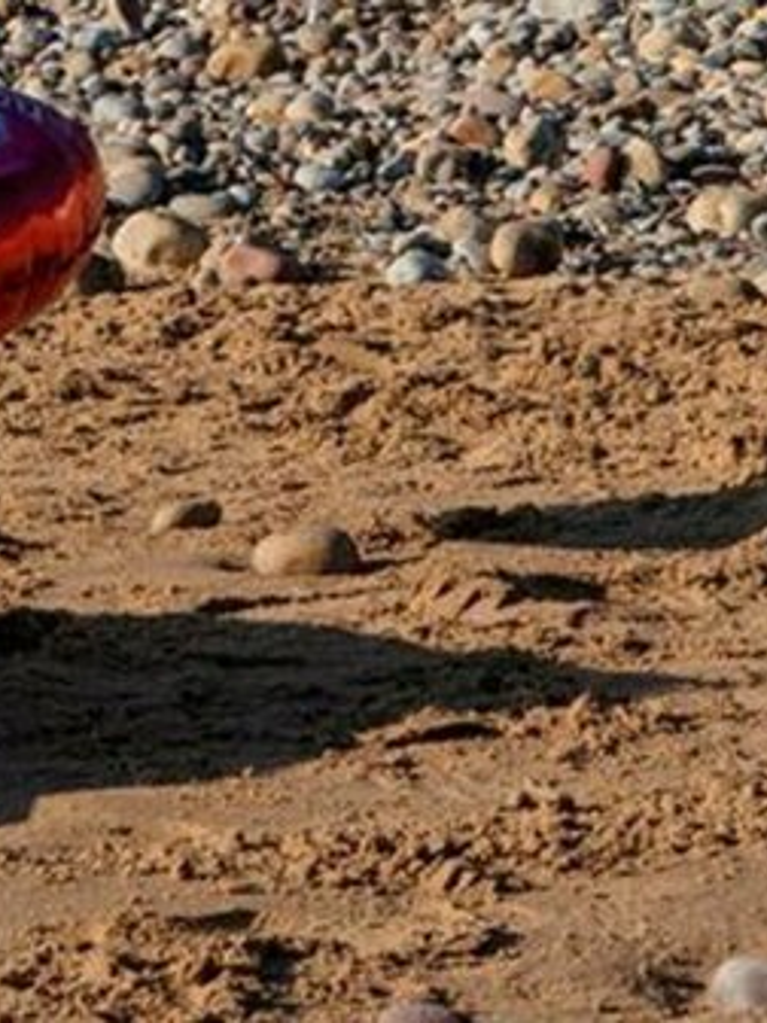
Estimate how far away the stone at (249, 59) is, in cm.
1493.8
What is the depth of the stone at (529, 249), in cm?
1214.8
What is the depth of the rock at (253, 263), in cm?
1219.5
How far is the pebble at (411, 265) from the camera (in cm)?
1214.1
